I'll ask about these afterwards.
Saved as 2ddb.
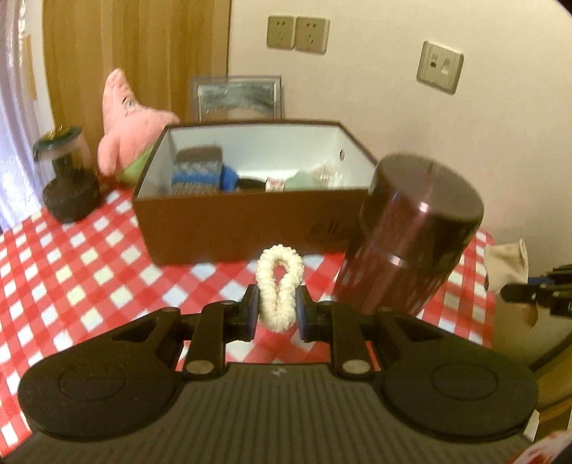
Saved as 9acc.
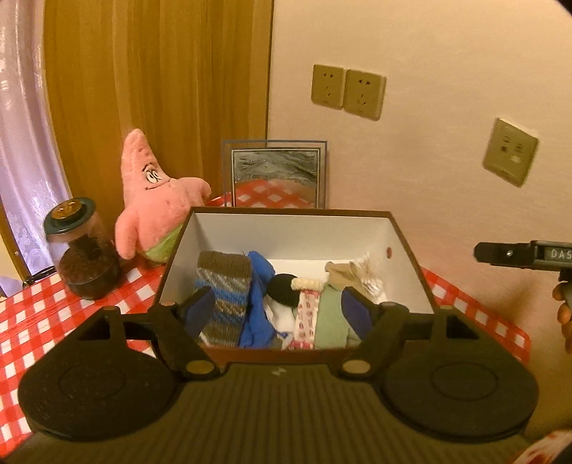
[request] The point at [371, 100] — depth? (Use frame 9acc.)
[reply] 443 mm
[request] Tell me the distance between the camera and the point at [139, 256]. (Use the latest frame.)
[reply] 476 mm
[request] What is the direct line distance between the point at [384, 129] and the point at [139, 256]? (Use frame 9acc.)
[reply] 536 mm
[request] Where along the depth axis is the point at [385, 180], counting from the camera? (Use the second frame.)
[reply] 500 mm
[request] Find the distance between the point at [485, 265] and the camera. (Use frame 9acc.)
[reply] 389 mm
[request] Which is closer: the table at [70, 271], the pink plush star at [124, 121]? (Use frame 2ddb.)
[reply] The table
